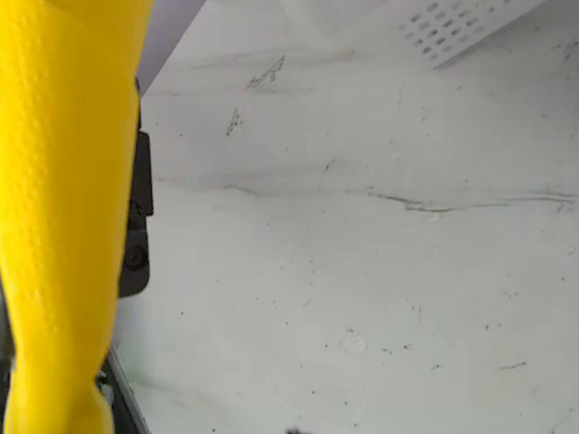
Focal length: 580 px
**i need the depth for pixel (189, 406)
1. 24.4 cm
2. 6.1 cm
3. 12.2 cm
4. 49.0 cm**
4

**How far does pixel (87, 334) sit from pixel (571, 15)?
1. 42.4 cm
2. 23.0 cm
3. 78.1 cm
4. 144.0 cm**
1

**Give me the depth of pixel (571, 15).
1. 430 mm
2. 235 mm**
1

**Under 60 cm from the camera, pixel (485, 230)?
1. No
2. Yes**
2

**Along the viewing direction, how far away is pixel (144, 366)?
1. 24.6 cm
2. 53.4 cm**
2

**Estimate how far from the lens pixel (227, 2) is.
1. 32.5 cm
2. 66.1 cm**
2

